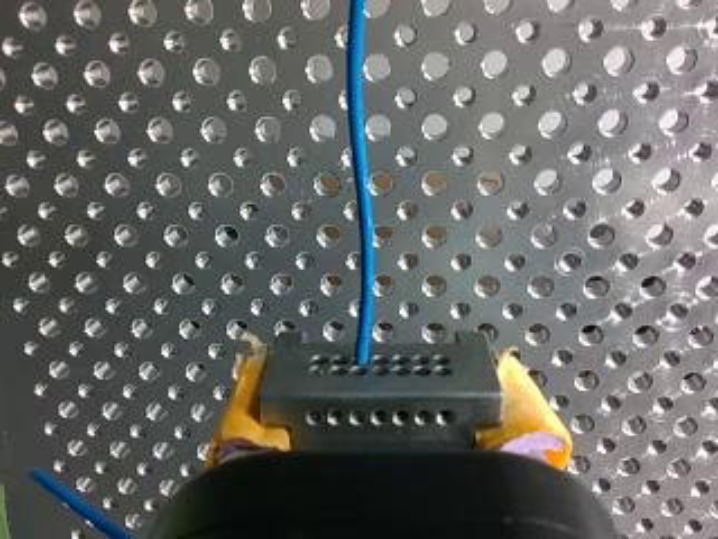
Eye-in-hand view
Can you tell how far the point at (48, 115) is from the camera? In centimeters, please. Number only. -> 25.2
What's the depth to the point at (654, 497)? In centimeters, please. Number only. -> 28.2
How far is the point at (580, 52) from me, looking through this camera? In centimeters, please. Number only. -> 22.6
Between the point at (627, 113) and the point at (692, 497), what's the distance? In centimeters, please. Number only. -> 16.4
